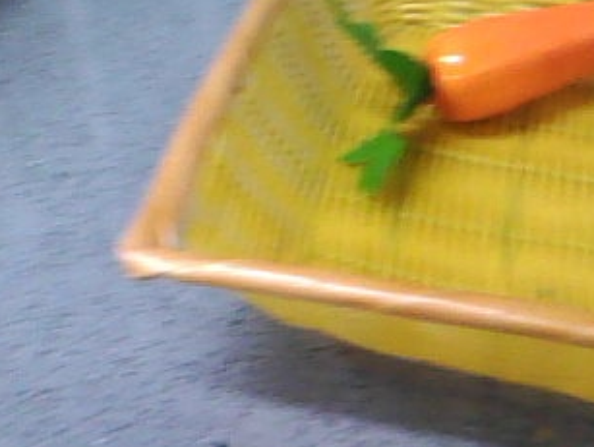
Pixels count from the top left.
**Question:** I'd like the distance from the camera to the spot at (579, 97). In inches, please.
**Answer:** 16.8

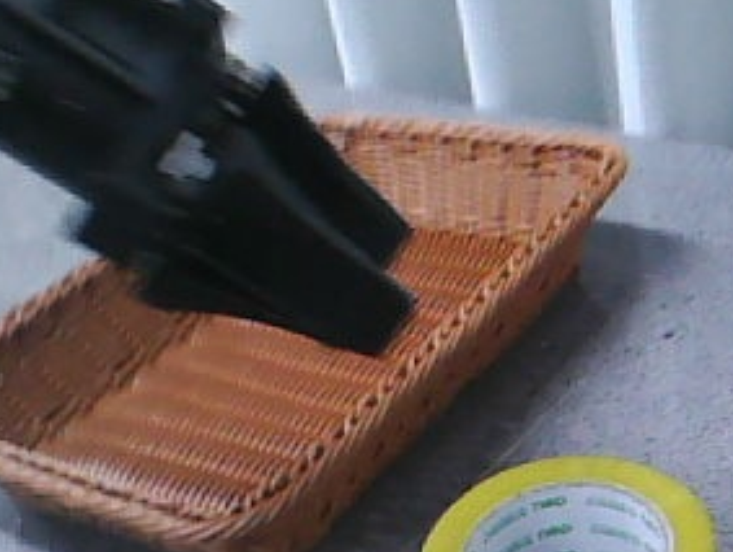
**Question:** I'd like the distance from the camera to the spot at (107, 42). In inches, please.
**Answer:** 14.4

